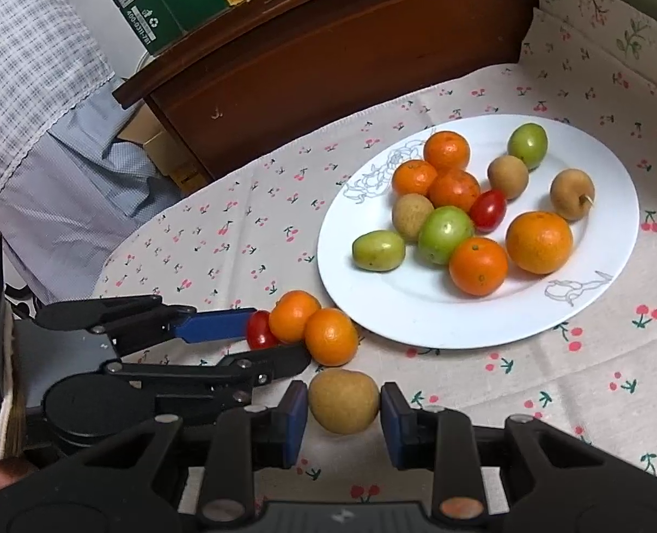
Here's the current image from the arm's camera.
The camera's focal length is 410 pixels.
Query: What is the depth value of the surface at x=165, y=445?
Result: Along the camera's viewing axis, the surface at x=165, y=445 is 7.3 centimeters out.
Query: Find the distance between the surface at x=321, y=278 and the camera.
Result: Seen from the camera, the surface at x=321, y=278 lies at a depth of 27.4 centimeters.
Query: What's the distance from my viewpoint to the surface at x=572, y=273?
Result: The camera's distance to the surface at x=572, y=273 comes out to 17.4 centimeters.
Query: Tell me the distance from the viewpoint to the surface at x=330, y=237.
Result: From the viewpoint of this photo, the surface at x=330, y=237 is 27.4 centimeters away.
